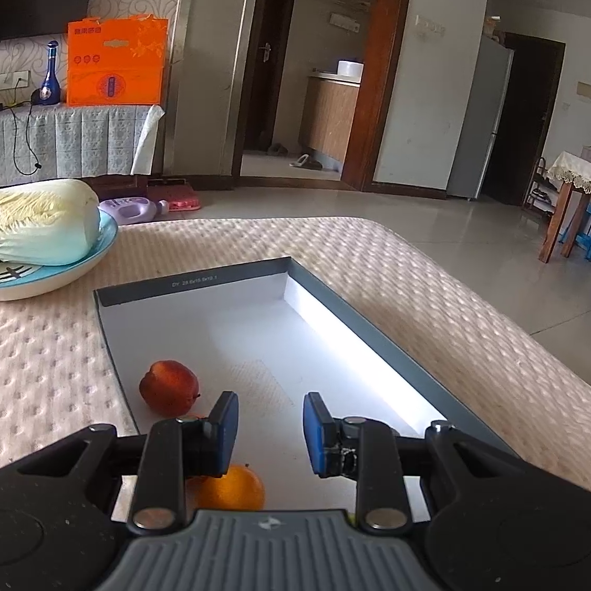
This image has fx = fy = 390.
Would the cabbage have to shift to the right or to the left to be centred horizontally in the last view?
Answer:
Right.
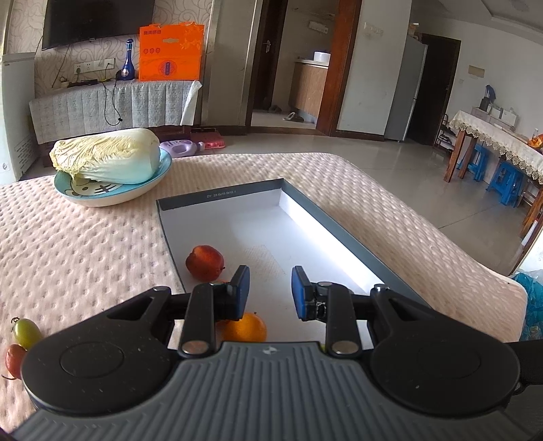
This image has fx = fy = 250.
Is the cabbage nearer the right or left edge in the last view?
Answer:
Left.
